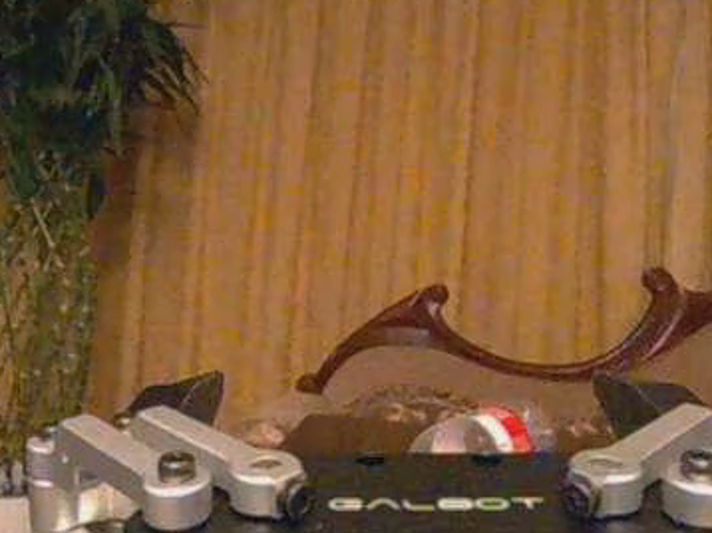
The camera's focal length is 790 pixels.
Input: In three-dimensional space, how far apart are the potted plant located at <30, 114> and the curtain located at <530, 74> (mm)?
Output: 1490 mm
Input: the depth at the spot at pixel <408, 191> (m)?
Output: 2.533 m
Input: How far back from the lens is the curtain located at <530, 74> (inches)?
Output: 97.3 in
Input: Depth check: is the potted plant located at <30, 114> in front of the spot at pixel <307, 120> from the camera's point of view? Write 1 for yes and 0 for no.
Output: 1
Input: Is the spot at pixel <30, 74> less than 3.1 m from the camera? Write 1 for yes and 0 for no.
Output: 1
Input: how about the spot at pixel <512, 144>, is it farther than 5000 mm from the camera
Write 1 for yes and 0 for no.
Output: 0
